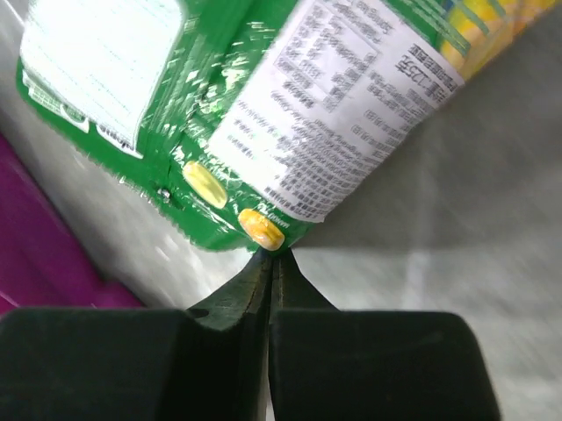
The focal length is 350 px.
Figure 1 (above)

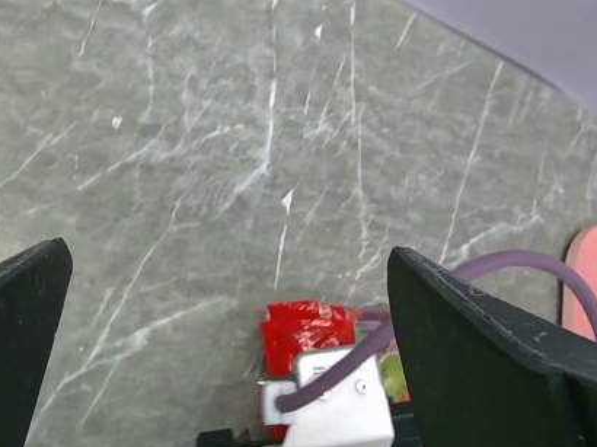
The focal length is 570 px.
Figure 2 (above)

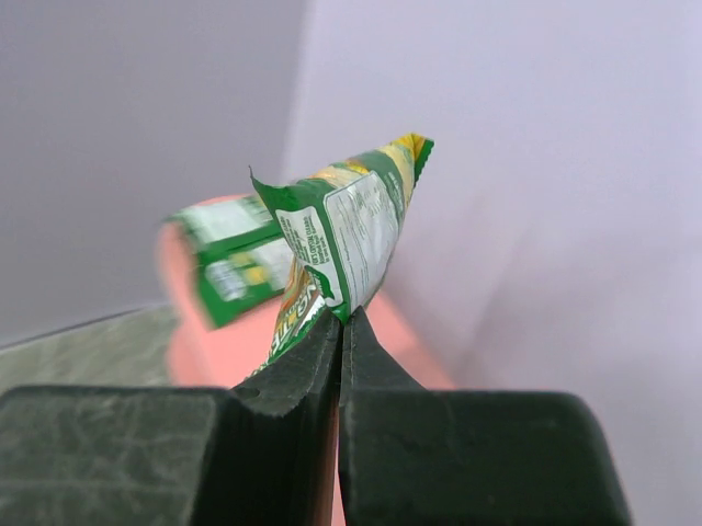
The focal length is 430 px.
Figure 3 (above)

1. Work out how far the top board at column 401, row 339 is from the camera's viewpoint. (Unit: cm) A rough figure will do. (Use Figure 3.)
38
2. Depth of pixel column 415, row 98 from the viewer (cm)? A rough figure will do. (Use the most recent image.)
44
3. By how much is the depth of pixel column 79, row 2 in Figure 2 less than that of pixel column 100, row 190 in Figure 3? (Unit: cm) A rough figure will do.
10
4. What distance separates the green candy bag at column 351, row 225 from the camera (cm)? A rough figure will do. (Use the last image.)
13
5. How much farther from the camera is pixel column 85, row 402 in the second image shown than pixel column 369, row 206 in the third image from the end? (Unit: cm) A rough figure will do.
29
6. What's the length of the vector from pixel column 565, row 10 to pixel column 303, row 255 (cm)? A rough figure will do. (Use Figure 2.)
43
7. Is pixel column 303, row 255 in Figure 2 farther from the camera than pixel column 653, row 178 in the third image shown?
yes
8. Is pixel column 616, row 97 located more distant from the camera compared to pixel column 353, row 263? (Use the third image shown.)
yes
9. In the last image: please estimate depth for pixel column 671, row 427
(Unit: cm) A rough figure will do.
32
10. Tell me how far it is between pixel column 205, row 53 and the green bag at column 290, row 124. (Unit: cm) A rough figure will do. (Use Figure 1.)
3
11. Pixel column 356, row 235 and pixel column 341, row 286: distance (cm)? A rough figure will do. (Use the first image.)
3
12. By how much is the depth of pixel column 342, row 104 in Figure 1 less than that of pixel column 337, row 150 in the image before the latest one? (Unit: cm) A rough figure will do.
51
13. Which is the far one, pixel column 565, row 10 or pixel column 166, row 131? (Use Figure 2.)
pixel column 565, row 10
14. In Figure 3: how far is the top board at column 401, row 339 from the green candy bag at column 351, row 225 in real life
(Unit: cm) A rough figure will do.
27
